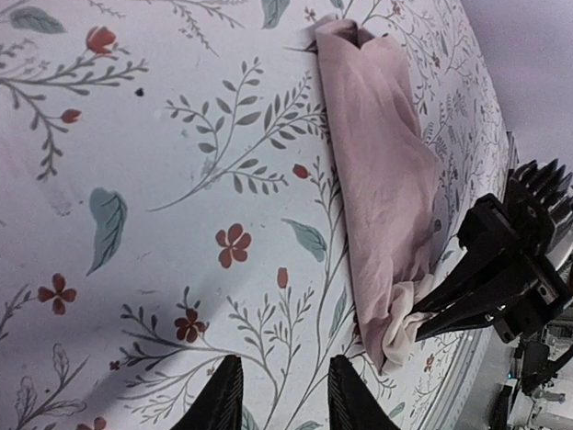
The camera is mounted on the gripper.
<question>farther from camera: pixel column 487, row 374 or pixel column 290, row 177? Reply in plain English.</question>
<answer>Depth comparison of pixel column 487, row 374 and pixel column 290, row 177: the farther is pixel column 487, row 374.</answer>
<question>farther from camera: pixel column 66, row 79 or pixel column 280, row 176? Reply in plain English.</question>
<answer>Depth comparison of pixel column 66, row 79 and pixel column 280, row 176: the farther is pixel column 280, row 176.</answer>
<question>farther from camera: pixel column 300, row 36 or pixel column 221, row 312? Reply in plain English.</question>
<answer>Depth comparison of pixel column 300, row 36 and pixel column 221, row 312: the farther is pixel column 300, row 36.</answer>
